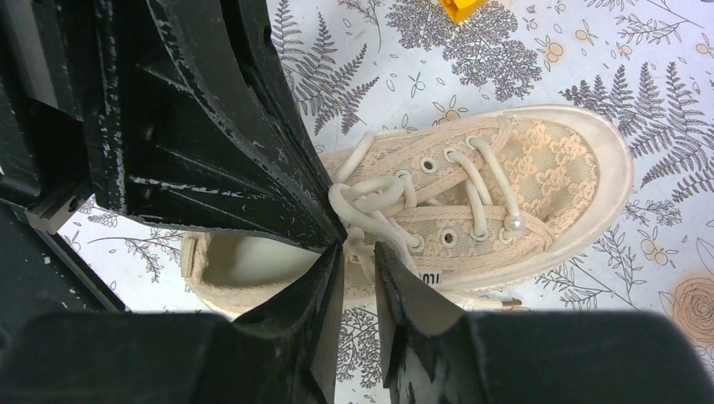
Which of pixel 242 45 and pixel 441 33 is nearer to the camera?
pixel 242 45

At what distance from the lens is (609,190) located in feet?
0.609

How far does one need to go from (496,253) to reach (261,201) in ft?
0.377

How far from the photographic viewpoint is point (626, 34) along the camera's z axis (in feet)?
0.878

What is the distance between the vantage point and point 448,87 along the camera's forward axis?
255 millimetres

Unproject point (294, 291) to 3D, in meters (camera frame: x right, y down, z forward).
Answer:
(-0.017, 0.022, 0.094)

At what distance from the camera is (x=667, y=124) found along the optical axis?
0.824 ft

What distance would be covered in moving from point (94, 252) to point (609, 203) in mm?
299

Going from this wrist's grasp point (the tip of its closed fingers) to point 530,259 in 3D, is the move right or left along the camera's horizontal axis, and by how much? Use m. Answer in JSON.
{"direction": "right", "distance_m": 0.088}

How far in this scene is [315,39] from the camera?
0.864ft

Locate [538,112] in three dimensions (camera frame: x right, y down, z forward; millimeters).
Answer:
(97, -51, 197)

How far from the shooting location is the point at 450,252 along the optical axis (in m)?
0.172

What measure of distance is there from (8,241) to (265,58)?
0.759 ft

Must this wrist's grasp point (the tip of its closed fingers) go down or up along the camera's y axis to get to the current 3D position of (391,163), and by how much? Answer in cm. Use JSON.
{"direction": "up", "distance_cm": 3.8}

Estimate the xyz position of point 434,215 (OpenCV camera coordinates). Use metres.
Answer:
(0.035, 0.004, 0.172)

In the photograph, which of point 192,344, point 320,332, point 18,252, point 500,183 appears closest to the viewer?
point 192,344

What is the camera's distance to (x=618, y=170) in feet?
0.615

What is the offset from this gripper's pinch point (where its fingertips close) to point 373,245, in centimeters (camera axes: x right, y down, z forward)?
(0.6, -0.2, 0.5)

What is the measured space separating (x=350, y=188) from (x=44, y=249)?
0.210 meters

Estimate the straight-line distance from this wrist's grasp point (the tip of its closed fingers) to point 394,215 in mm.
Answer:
29

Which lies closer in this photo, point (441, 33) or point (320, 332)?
point (320, 332)

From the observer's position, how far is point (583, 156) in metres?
0.191

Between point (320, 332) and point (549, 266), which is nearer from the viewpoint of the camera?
point (320, 332)

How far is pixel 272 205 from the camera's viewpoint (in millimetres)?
133

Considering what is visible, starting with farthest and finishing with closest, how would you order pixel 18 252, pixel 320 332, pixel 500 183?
pixel 18 252
pixel 500 183
pixel 320 332

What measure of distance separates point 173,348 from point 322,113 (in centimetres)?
23.1

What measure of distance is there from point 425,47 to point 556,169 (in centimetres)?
13.0
